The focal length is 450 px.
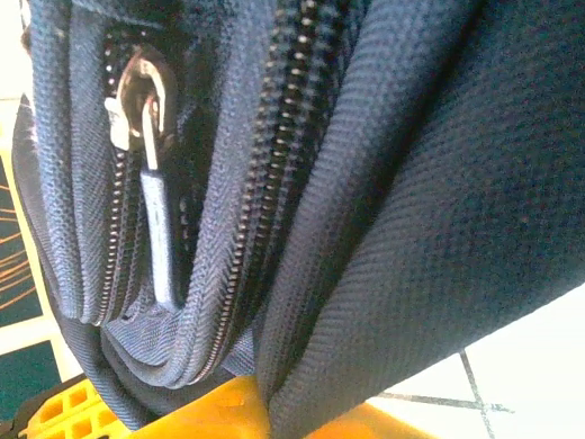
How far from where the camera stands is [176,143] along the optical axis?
0.227 feet

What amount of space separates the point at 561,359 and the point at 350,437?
10.6 centimetres

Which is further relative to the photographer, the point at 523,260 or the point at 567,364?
the point at 567,364

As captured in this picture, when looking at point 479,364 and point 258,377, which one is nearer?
point 258,377

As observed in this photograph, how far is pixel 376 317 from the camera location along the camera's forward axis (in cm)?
5.9

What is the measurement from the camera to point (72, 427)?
0.547ft

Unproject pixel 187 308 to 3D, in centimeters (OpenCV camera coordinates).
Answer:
(-1.9, 1.6, 7.9)

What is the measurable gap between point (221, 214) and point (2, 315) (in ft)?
2.696

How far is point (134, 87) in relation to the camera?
0.065m

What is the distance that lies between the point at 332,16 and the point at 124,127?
35 mm

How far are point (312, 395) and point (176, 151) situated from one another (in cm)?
4.3

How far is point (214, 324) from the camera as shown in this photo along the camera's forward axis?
7.8 centimetres

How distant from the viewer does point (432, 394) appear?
0.622ft

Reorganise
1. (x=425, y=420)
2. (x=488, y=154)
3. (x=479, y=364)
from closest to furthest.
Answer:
(x=488, y=154)
(x=479, y=364)
(x=425, y=420)

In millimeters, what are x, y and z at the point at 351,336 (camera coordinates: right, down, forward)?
(8, 16, 61)

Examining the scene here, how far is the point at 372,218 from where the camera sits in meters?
0.060

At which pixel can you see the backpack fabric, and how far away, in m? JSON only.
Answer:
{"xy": [412, 131], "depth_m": 0.055}

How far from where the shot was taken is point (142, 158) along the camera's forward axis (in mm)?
71
